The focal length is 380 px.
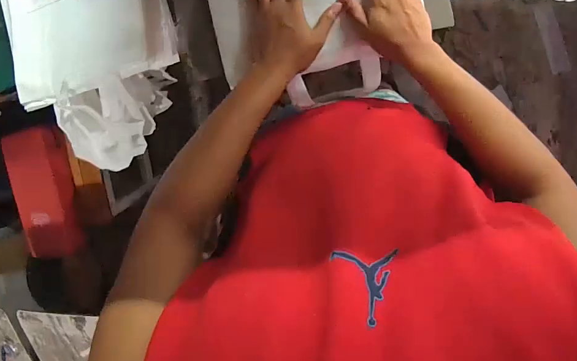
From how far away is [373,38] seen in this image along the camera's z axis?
461mm

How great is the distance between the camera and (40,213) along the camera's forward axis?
3.150ft

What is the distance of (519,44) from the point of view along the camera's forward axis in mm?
1245

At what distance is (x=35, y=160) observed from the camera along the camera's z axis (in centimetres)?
93.0

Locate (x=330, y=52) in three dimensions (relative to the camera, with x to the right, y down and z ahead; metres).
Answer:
(0.059, -0.180, 0.514)

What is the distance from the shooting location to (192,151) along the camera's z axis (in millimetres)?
393

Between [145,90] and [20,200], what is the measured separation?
66.5cm

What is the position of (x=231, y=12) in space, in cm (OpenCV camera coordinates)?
(-7.9, -22.9, 48.1)

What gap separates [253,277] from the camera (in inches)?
9.45

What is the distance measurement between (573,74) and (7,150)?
215.8cm

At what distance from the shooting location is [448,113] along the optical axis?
42.5 centimetres

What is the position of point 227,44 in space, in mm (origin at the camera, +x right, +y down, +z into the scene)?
(-86, -188, 500)

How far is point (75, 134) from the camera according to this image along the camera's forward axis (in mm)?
618

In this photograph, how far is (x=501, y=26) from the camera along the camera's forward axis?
1223mm
